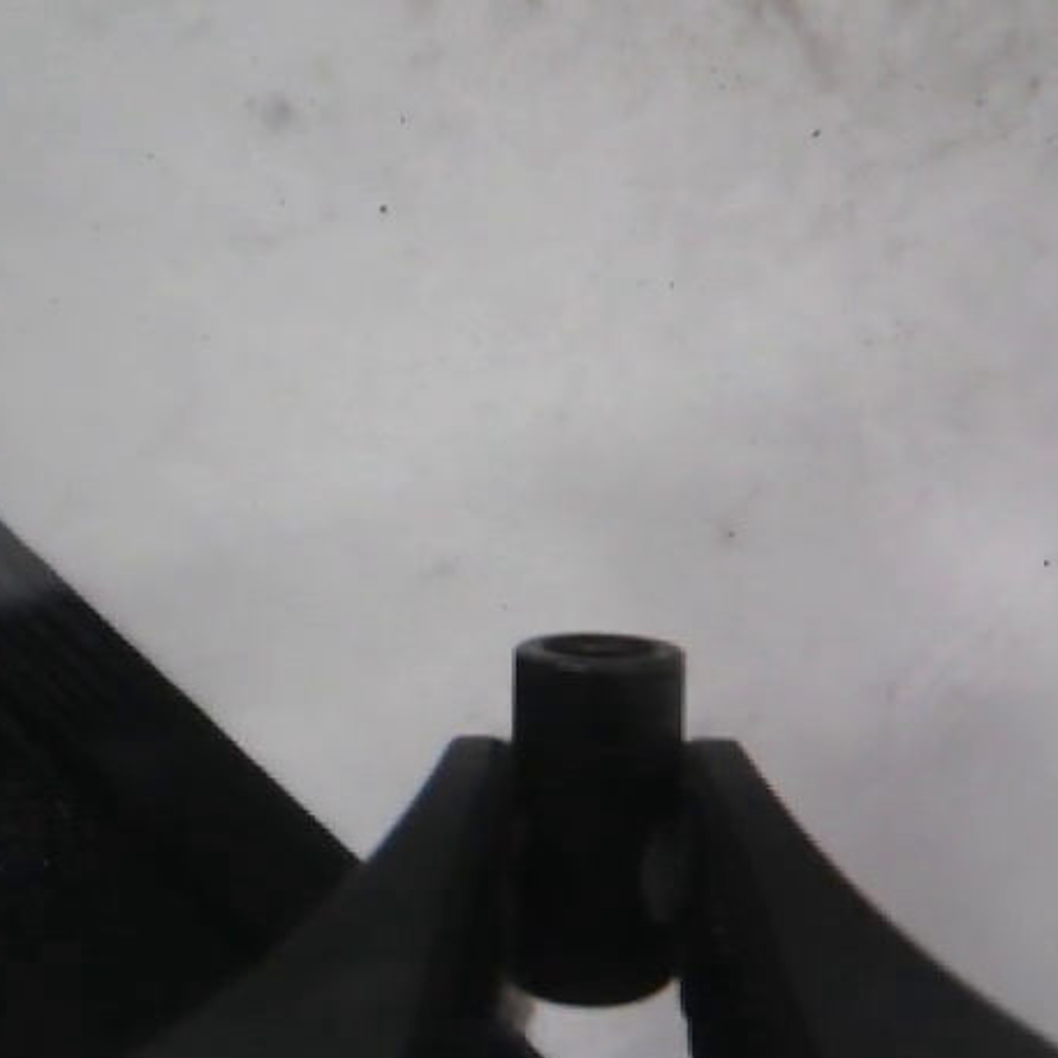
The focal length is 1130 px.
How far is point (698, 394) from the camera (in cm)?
29.1
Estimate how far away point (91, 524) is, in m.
0.29
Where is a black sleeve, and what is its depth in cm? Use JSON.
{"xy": [596, 846], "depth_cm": 10.9}
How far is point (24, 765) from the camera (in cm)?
28.9
